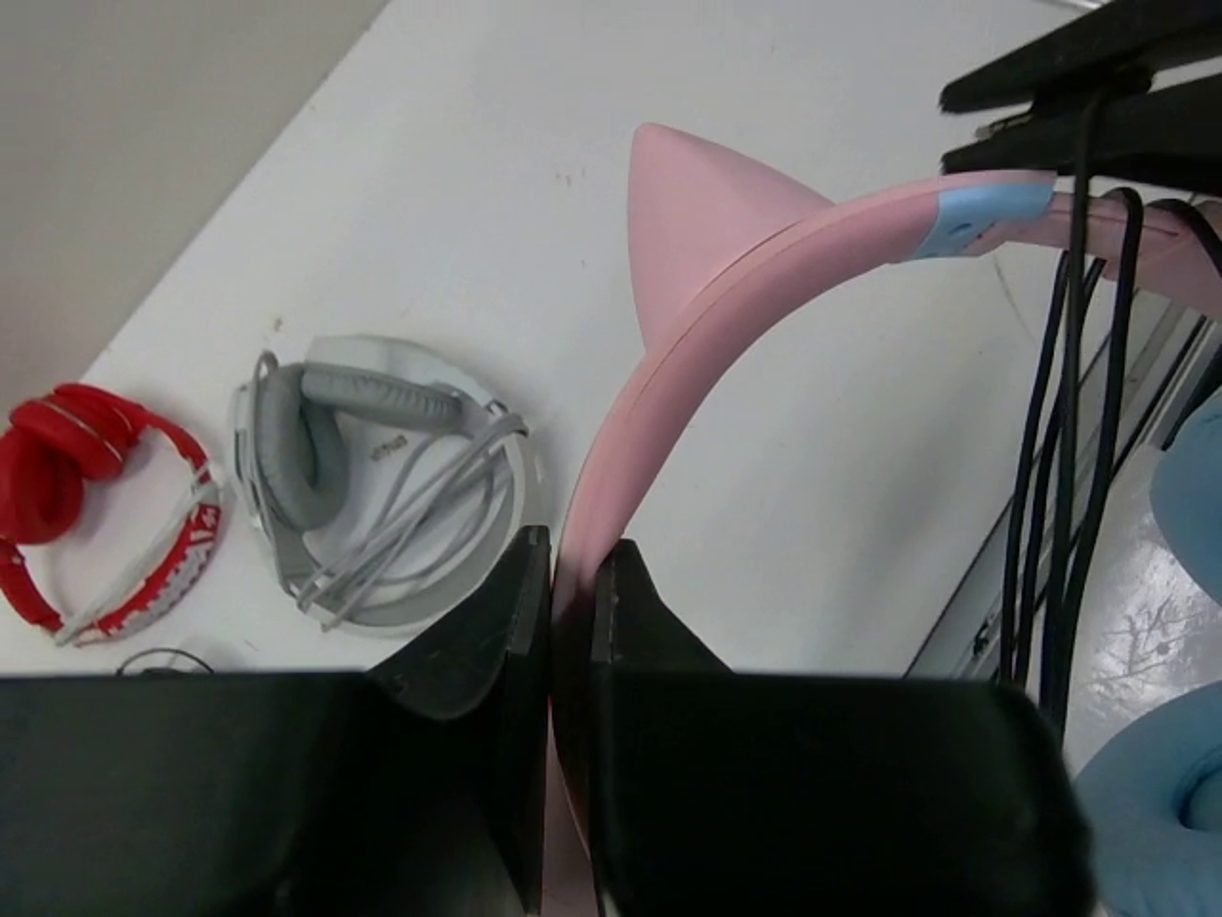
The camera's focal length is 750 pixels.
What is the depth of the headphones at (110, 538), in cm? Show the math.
Real size ≈ 18.7 cm
Endpoints: (110, 394), (110, 637)
Apparent size = 637 − 394 = 243 px
Depth = focal length × real size / apparent size = 750 × 18.7 / 243 = 57.7 cm
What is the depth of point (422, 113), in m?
0.665
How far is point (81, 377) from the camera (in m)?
0.662
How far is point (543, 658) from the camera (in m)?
0.096
